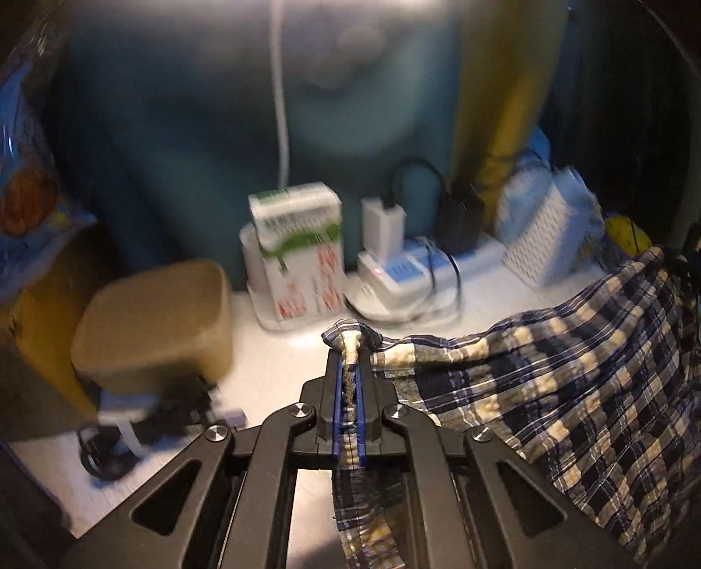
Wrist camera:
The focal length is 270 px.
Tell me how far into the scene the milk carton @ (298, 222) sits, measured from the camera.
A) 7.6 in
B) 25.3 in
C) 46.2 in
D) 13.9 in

A

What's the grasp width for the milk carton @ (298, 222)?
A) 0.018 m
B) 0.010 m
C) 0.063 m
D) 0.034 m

C

